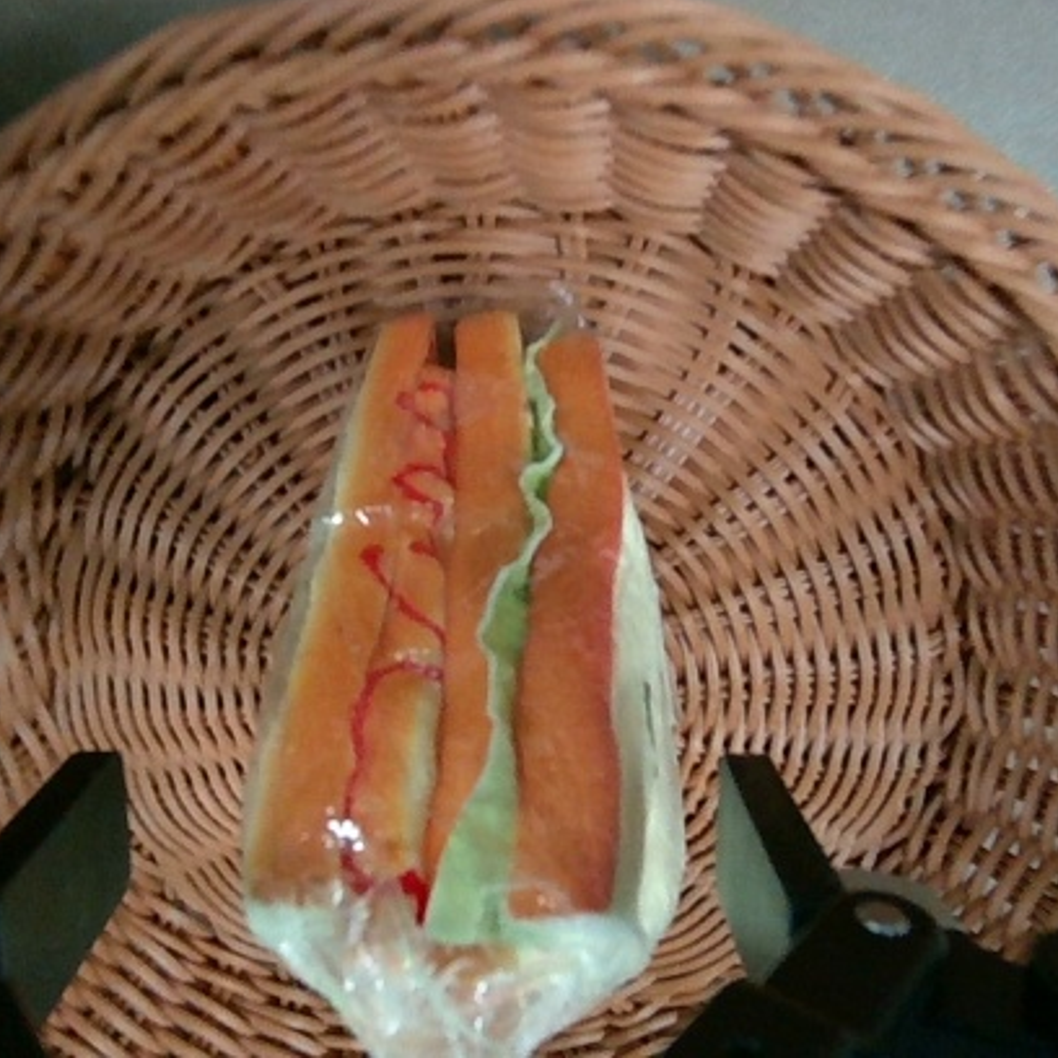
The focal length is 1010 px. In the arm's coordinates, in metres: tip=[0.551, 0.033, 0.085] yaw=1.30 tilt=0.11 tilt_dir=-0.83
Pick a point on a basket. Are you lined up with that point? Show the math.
Basket: at (927, 473)
Spot straight below the gripper: (430, 771)
Error right in the image ~ 0.099 m
Error up in the image ~ 0.031 m
Image right, in the arm's axes = (cos(yaw), sin(yaw)) = (cos(1.30), sin(1.30)) = (0.267, 0.964)
Image up, in the arm's axes = (-sin(yaw), cos(yaw)) = (-0.964, 0.267)
Move = error right * image right + error up * image up = 0.099 * (0.267, 0.964) + 0.031 * (-0.964, 0.267) = (-0.003, 0.104) m
New position = tip + move = (0.551, 0.033) + (-0.003, 0.104) = (0.548, 0.137) m
Length of the move = sqrt((-0.003)**2 + 0.104**2) = 0.104 m
Lined up (within 0.02 m)? 0.104 >= 0.02, so no
